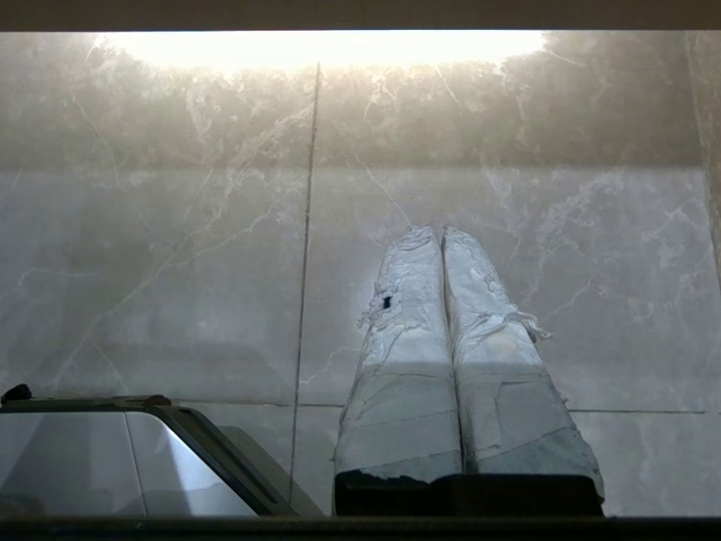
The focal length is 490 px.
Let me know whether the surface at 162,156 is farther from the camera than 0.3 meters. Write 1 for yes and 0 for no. 1
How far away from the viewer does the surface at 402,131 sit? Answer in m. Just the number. 0.714
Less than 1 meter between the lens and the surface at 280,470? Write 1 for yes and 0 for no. 1
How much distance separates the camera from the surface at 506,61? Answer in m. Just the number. 0.725
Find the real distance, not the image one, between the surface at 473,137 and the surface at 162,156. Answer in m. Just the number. 0.459
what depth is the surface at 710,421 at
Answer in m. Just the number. 0.584
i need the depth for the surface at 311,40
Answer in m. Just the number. 0.765
